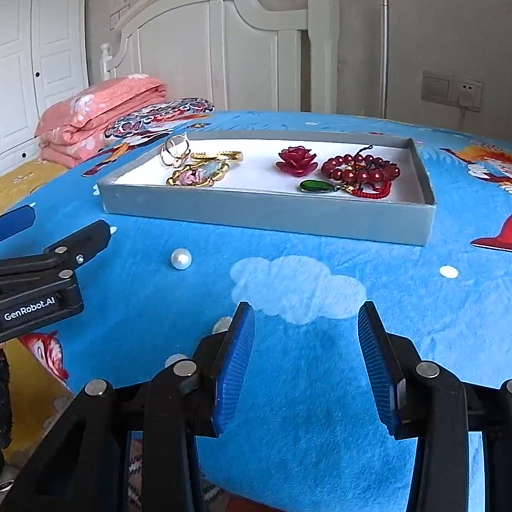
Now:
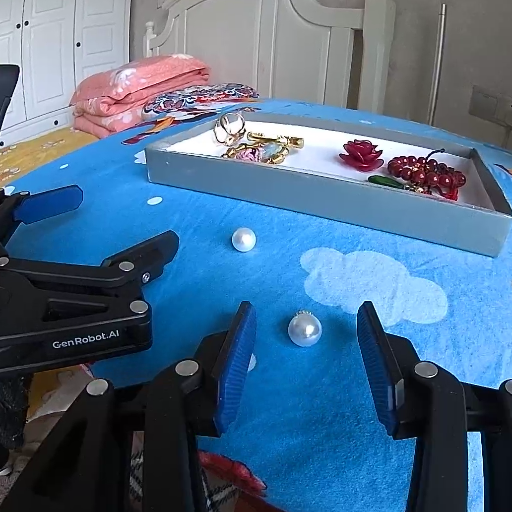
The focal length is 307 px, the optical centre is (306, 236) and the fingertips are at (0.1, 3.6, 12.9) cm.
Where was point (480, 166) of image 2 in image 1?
[415, 155]
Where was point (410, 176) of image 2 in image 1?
[340, 176]
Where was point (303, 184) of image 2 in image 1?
[231, 201]
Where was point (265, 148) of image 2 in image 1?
[205, 168]
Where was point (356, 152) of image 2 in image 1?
[290, 160]
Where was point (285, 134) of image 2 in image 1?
[225, 150]
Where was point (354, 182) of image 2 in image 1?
[280, 193]
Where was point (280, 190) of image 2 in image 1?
[216, 208]
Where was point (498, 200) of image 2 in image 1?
[426, 189]
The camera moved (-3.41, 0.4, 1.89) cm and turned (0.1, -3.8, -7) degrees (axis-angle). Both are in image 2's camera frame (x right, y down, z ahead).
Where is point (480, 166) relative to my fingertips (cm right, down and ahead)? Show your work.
Match in image 1: (415, 155)
Lens distortion: too large to triangulate
Estimated depth ~ 26.6 cm
Right of the camera ~ 17.4 cm
Down from the camera ~ -7.0 cm
Offset = (right, down, depth) - fingertips = (17.4, -7.0, 26.6) - (0.1, 3.6, 12.9) = (17.3, -10.6, 13.7) cm
Is that point where the fingertips would close? no
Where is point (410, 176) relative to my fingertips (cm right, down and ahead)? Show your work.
Match in image 1: (340, 176)
Lens distortion: too large to triangulate
Estimated depth ~ 25.2 cm
Right of the camera ~ 9.0 cm
Down from the camera ~ -5.2 cm
Offset = (right, down, depth) - fingertips = (9.0, -5.2, 25.2) - (0.1, 3.6, 12.9) = (8.9, -8.8, 12.3) cm
Is that point where the fingertips would close? no
